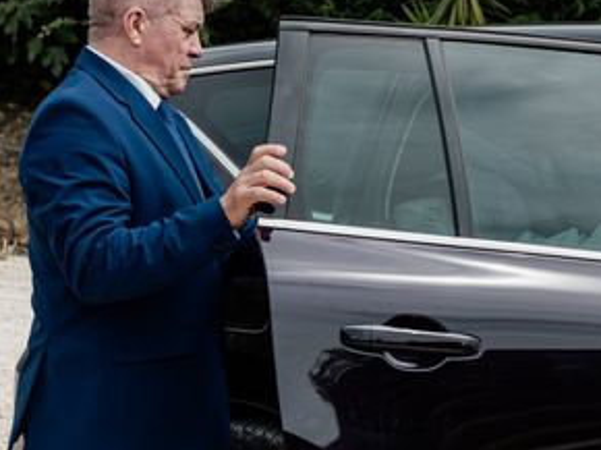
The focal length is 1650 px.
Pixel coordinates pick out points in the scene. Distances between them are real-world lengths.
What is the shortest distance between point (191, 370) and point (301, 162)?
53 cm

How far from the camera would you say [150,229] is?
2.96m

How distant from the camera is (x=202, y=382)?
323 centimetres

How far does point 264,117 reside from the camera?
13.5ft

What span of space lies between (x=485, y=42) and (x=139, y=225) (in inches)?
35.6

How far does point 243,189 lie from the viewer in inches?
116

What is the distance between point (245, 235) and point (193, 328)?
11.2 inches

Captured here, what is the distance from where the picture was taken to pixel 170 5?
3.17 metres

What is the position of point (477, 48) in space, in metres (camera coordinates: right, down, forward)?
(0.38, -0.38, 3.55)

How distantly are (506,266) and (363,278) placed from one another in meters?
0.29

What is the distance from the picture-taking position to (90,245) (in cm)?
295

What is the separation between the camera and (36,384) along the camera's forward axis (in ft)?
10.4

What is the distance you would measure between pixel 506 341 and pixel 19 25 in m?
12.0

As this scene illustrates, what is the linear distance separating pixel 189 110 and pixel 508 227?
3.34 feet

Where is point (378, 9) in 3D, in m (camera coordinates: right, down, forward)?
(0.62, -1.73, 13.28)

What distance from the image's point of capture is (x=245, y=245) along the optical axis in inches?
136

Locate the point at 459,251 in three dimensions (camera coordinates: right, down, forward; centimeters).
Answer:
(33, 6, 340)

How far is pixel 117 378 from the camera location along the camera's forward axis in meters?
3.11
